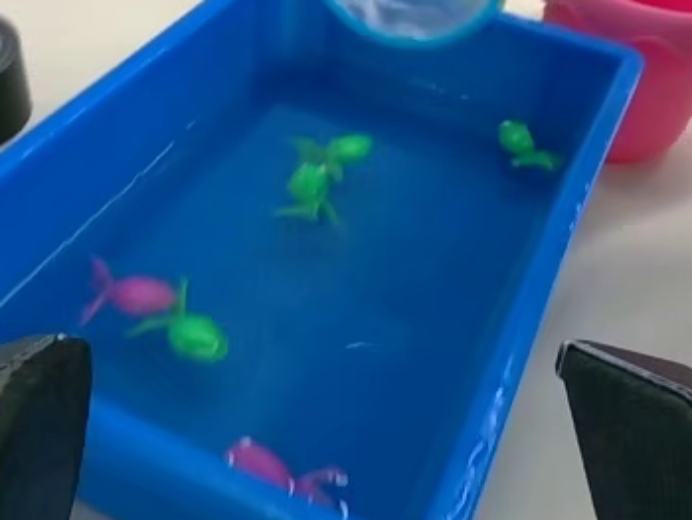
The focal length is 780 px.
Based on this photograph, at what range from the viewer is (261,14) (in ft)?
1.306

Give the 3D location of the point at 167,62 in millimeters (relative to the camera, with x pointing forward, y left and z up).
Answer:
(337, 78, 85)

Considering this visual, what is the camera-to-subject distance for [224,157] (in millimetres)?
383

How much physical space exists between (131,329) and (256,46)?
180 millimetres

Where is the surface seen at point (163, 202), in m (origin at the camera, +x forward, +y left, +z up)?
(0.350, 0.083, 0.026)

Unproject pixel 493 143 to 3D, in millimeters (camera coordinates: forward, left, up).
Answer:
(409, -74, 59)

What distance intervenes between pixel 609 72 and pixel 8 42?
0.299m

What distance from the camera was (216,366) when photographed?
0.283m

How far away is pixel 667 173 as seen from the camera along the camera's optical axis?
1.498 feet

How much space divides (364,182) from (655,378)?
0.304 meters

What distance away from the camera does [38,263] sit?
0.295 m

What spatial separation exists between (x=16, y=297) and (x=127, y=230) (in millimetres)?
61

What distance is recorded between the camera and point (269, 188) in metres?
0.368

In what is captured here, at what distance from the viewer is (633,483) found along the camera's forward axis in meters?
0.082

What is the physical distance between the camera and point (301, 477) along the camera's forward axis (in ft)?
0.836

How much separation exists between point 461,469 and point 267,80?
0.277m

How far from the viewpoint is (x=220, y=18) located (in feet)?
1.197
